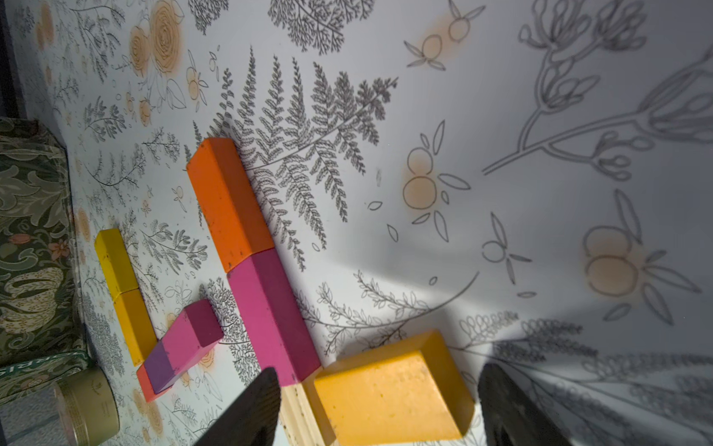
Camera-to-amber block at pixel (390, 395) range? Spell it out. four inches
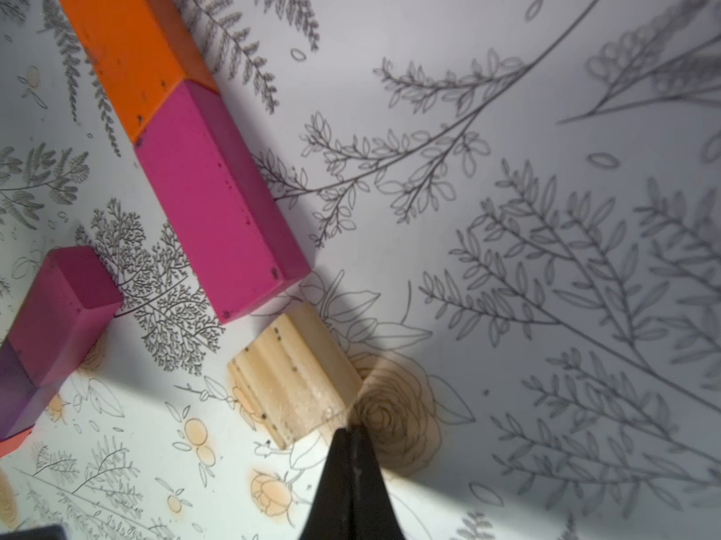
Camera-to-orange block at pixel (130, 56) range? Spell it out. three inches
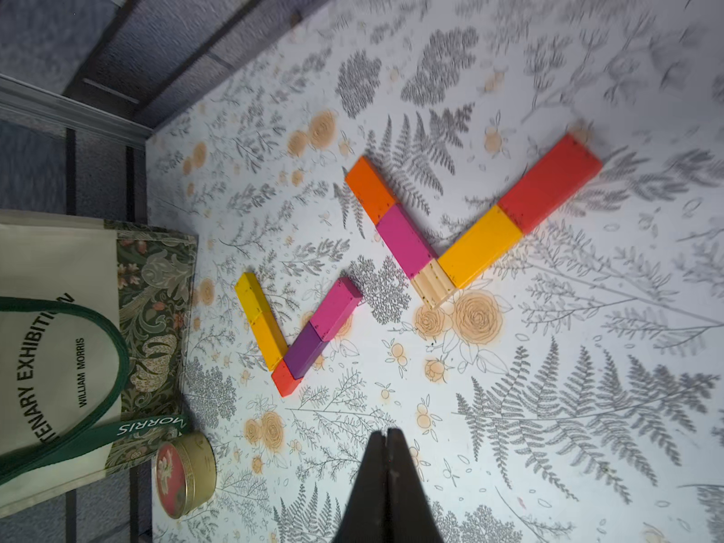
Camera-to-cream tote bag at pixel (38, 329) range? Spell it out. fifteen inches
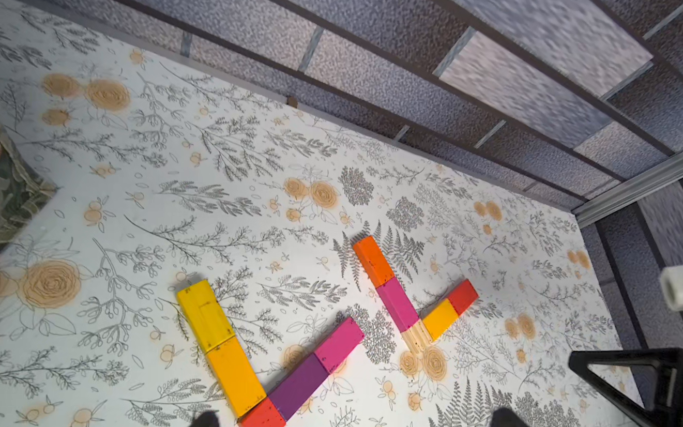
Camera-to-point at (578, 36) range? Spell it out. twenty inches
